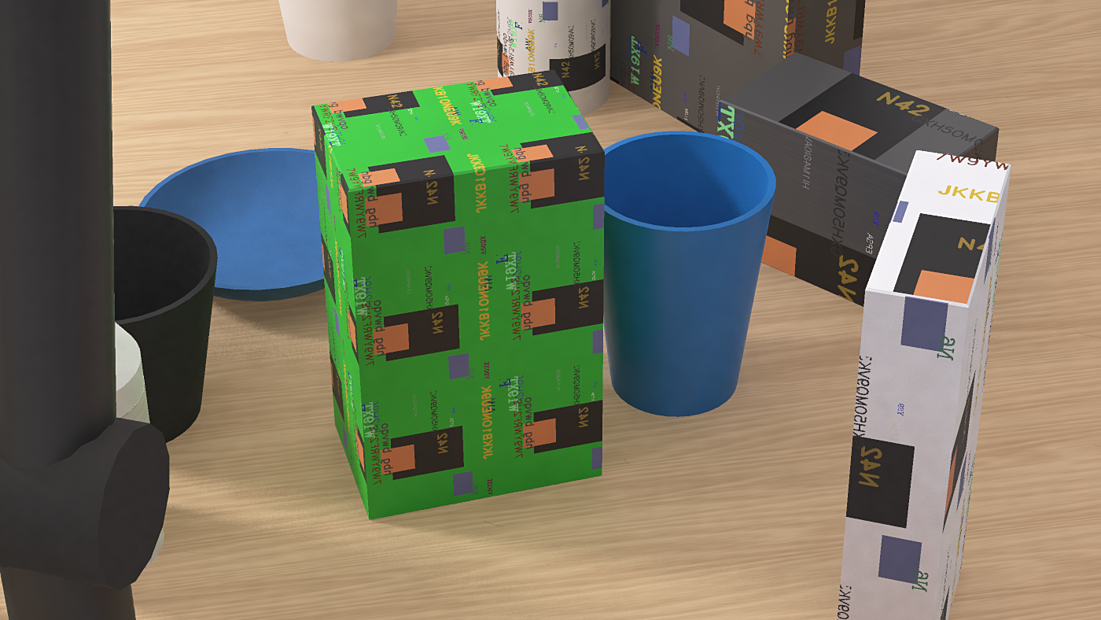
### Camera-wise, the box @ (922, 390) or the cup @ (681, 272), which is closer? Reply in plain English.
Of the two, the box @ (922, 390) and the cup @ (681, 272), the one nearest the camera is the box.

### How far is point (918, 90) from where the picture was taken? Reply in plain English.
The camera sees point (918, 90) at a depth of 1.248 m.

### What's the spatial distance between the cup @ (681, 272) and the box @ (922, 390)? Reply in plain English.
Taking depth into account, the cup @ (681, 272) and the box @ (922, 390) are 0.202 m apart.

